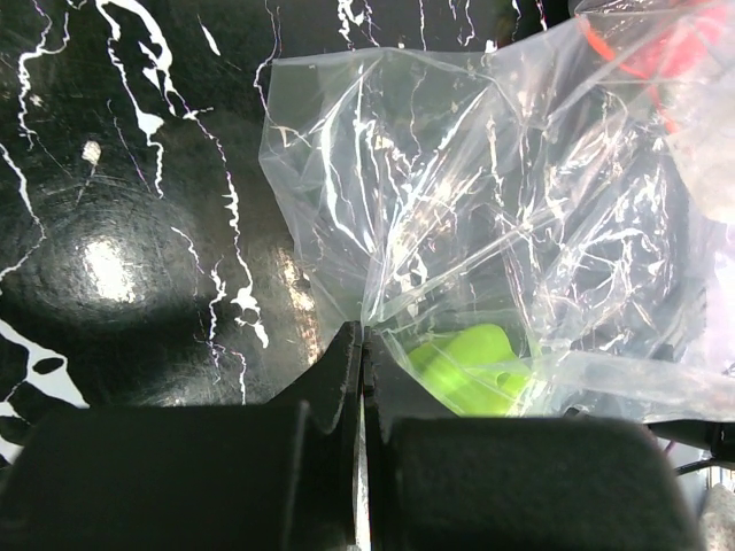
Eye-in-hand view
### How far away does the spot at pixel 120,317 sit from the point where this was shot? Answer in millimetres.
roughly 145 mm

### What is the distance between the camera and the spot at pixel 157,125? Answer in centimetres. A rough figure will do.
roughly 15 cm

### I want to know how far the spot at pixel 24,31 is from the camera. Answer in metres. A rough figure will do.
roughly 0.12 m

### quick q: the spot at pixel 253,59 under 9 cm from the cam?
no

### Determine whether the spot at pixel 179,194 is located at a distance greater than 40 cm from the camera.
no

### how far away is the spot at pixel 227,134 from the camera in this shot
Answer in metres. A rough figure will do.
roughly 0.17 m

